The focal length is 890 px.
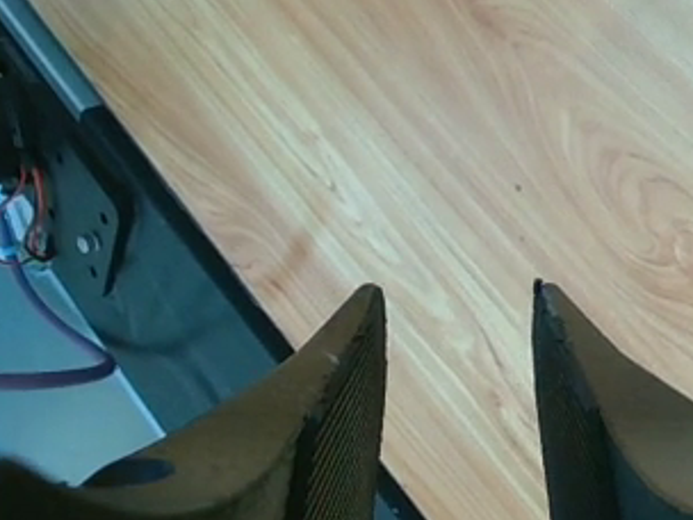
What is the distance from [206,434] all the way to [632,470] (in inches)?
1.61

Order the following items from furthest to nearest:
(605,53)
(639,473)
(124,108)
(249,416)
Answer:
(124,108), (605,53), (249,416), (639,473)

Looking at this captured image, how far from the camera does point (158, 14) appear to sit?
344 millimetres

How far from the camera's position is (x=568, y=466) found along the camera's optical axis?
0.092 meters

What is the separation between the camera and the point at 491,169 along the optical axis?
24.1 cm

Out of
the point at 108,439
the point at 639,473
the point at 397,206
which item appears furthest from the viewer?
the point at 108,439

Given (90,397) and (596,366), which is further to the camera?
(90,397)

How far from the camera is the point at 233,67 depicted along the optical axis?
317 millimetres

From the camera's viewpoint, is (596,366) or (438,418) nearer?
(596,366)

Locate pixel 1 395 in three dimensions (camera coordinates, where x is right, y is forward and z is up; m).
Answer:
(-0.245, 0.679, -0.095)

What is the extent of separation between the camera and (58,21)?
0.409 m

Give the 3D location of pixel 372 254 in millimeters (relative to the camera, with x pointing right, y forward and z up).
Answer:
(9, 294, 2)

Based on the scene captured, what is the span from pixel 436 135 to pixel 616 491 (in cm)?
19.3

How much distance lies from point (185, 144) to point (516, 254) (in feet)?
0.547

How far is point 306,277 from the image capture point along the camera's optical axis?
32.9 cm

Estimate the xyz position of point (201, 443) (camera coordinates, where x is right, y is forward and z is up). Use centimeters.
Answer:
(-1.3, 8.6, -1.7)

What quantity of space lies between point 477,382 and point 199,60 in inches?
6.19

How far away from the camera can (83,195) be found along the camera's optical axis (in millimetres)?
423

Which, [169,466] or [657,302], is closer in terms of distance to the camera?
[169,466]

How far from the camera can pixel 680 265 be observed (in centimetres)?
20.5

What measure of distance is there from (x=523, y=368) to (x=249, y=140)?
0.133 metres

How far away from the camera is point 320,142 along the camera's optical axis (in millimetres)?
295
